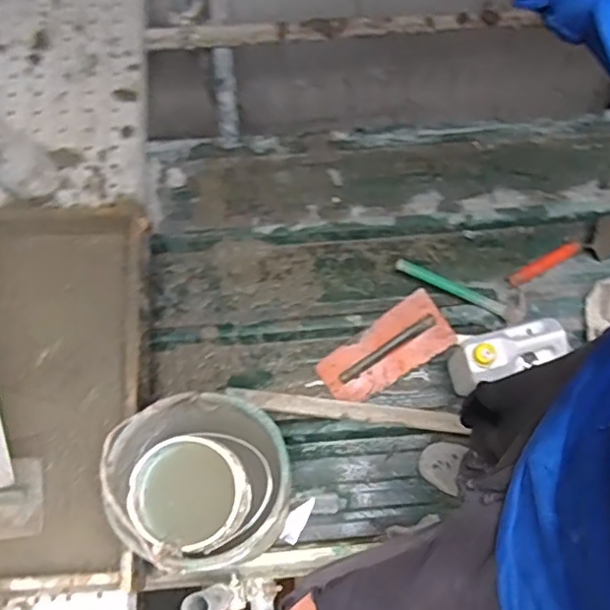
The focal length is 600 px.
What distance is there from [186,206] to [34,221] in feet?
1.24

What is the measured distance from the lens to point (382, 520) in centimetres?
130.0

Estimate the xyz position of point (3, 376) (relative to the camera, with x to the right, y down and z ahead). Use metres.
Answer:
(-0.614, 0.159, 1.315)

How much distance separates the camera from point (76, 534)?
1.19m

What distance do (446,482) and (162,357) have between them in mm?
723

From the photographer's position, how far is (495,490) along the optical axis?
21.85 inches

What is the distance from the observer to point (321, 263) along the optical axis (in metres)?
1.53

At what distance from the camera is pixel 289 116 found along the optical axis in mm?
2576

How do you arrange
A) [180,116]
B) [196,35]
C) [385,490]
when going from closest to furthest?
[385,490], [196,35], [180,116]

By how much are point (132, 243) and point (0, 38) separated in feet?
2.50

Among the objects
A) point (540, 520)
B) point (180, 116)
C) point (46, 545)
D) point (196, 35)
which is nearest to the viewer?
point (540, 520)

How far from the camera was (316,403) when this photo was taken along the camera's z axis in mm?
1367

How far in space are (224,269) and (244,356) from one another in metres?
0.24

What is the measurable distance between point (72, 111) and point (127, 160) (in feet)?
0.64

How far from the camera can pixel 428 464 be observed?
4.214ft

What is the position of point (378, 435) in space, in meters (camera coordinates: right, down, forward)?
(0.173, 0.306, 1.355)

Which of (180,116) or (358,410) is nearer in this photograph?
(358,410)

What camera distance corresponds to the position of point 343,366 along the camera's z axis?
1.40 meters

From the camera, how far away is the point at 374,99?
2517 mm

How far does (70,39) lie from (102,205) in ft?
1.60

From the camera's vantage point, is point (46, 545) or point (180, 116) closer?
point (46, 545)

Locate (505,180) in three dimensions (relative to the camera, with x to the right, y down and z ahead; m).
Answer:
(0.543, -0.325, 1.630)

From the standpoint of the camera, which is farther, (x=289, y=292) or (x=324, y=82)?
(x=324, y=82)
